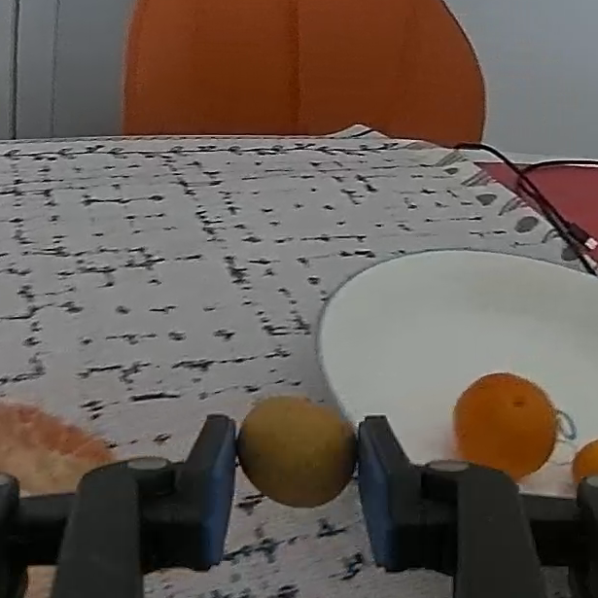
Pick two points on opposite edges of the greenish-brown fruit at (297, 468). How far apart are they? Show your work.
Actual size ≈ 2.3 cm
Endpoints: (297, 396), (297, 508)
Apparent size = 508 - 396 = 112 px
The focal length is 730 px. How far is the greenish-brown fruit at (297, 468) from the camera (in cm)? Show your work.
Depth = focal length · actual size / apparent size = 730 · 2.3 / 112 = 15.0 cm
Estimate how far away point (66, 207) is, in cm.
42.0
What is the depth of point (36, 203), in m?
0.420
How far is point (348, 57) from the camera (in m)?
0.877
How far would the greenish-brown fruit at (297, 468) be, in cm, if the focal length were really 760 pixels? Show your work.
Depth = focal length · actual size / apparent size = 760 · 2.3 / 112 = 15.6 cm
